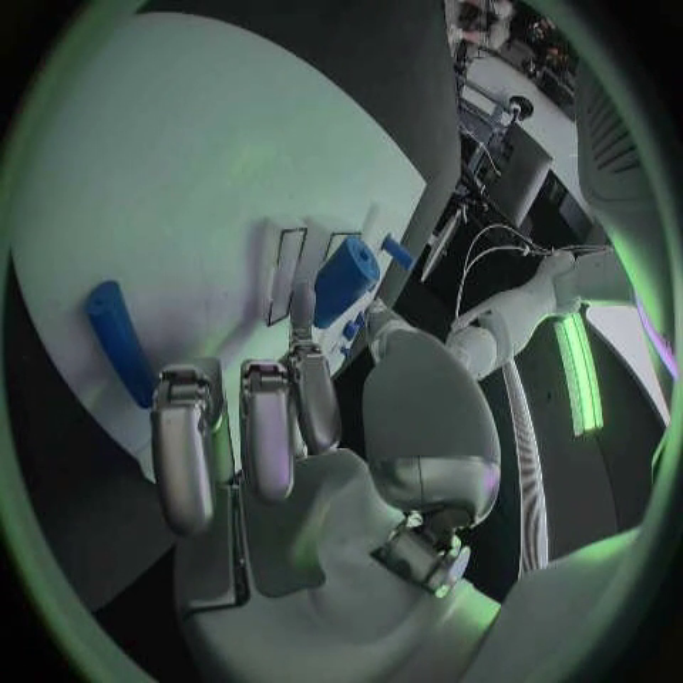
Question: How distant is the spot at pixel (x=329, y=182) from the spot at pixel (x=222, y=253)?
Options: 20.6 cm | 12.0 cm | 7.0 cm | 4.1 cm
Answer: 7.0 cm

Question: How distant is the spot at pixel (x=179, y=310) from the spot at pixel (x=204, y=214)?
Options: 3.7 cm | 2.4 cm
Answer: 3.7 cm

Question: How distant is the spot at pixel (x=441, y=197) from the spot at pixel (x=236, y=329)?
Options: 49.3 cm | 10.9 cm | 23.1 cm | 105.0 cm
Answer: 49.3 cm

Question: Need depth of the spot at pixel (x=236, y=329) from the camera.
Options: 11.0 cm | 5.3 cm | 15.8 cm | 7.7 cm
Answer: 11.0 cm

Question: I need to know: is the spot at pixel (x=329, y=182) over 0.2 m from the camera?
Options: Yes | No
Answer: No

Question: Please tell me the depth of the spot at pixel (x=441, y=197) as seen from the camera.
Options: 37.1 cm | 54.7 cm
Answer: 37.1 cm

